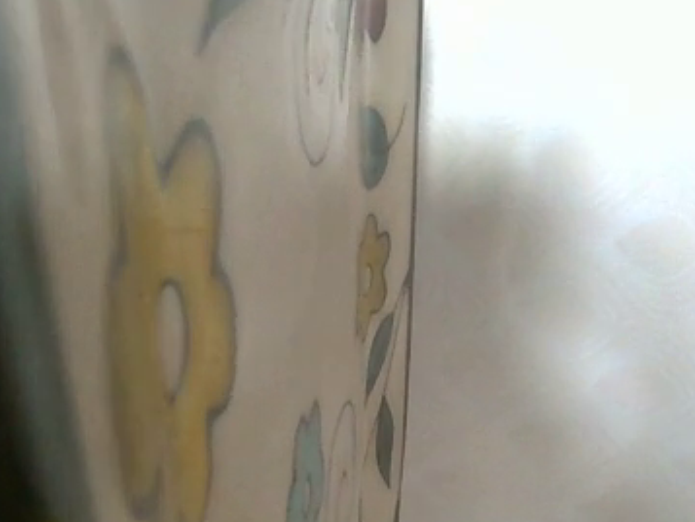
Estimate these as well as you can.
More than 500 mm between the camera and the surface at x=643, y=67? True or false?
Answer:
false
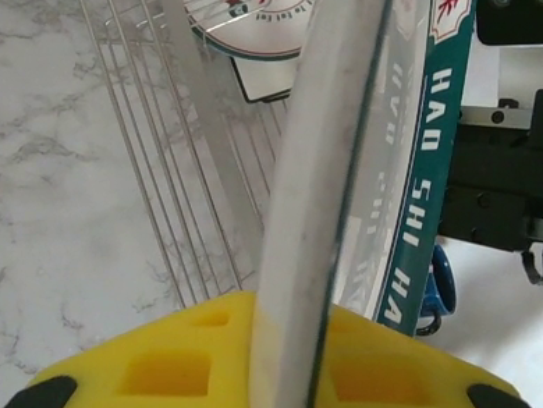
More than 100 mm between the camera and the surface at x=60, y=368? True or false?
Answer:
false
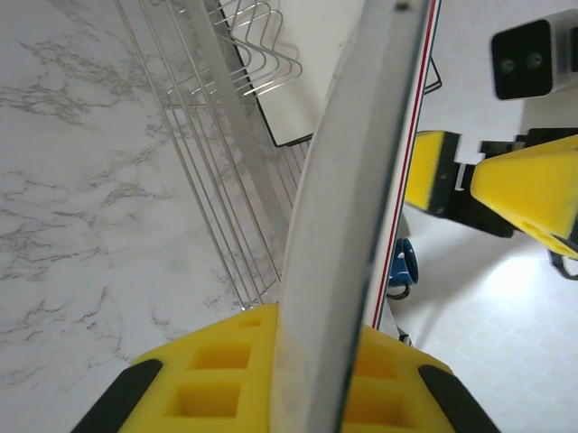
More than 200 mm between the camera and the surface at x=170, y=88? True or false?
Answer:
true
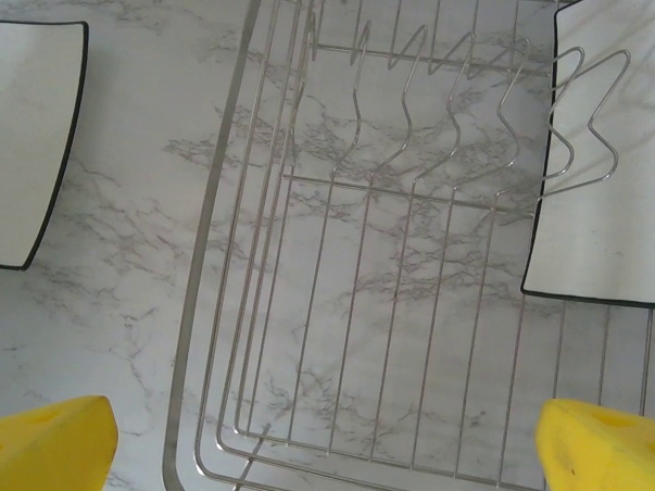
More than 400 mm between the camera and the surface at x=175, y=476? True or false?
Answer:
false
